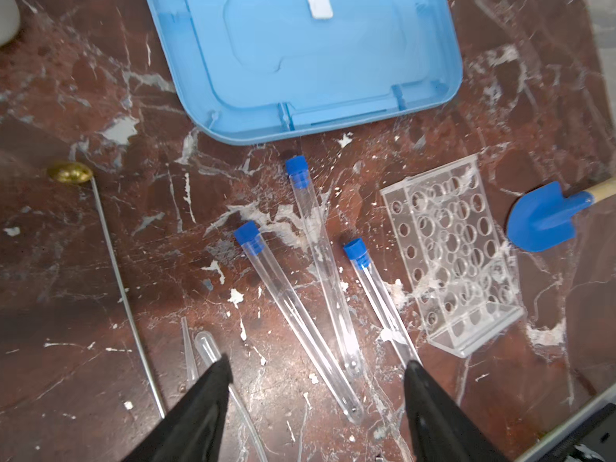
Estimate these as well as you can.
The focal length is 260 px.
Q1. Using the usual image convention with the origin at the top-left corner, which has a smaller row index: the outer tube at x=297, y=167 or the blue lid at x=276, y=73?
a) the outer tube b) the blue lid
A1. b

Q2. In pixel coordinates where y counts downward from the top row, which of the blue lid or the outer tube has the larger y value?
a) the outer tube b) the blue lid
A2. a

